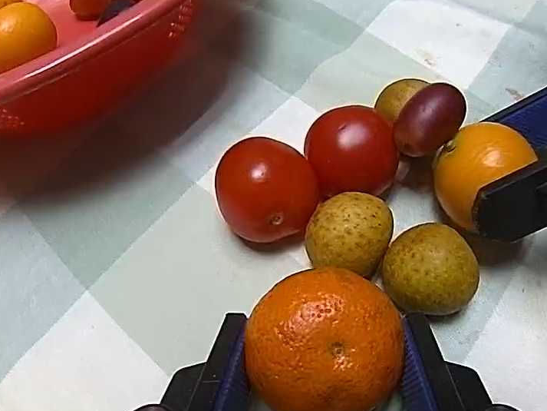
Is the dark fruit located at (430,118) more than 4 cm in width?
No
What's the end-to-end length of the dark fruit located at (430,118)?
2.7 cm
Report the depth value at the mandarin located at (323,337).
9.9 cm
